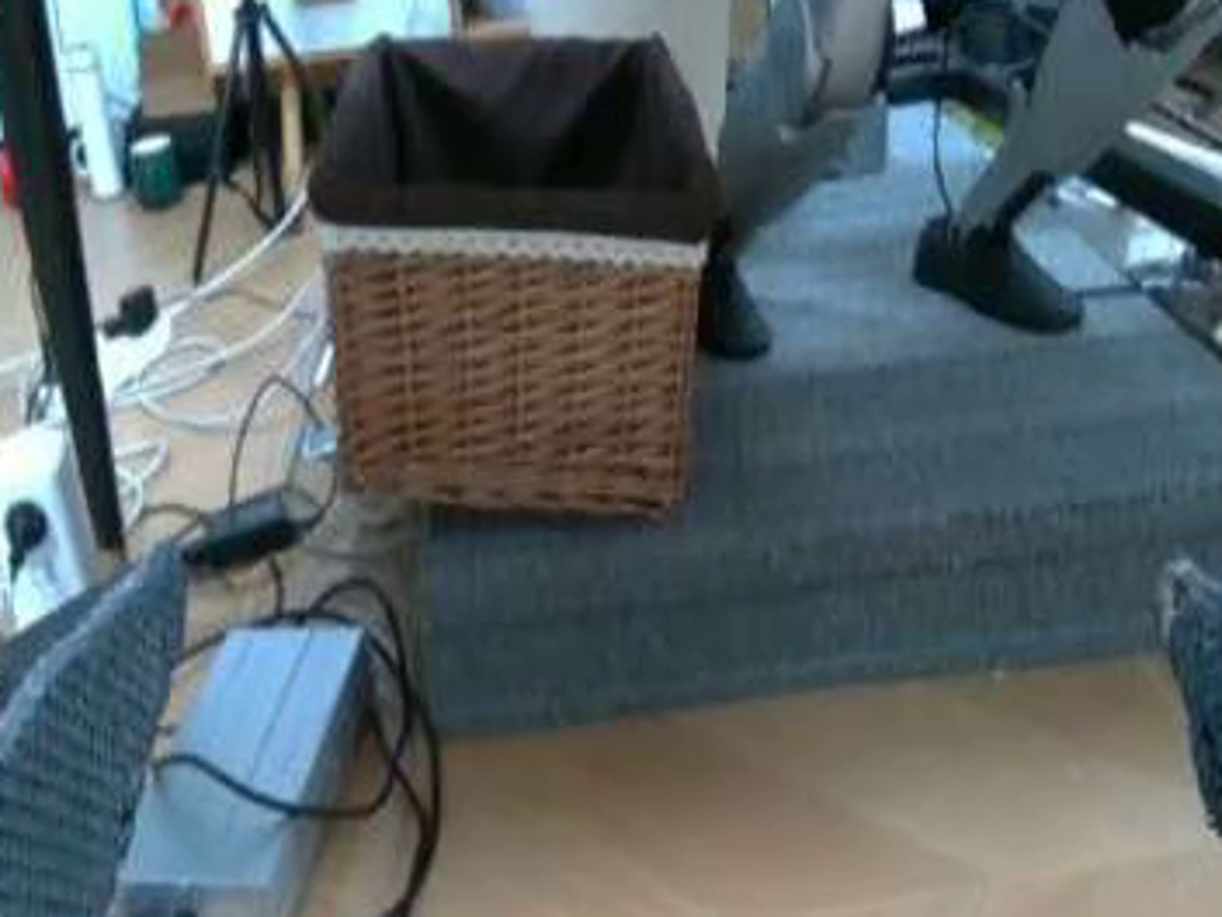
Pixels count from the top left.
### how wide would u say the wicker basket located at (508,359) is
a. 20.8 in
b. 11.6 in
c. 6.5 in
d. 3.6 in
b

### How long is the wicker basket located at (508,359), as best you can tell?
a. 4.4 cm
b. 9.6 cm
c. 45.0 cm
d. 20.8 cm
c

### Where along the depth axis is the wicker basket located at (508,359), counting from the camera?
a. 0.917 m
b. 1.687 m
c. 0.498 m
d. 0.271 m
a

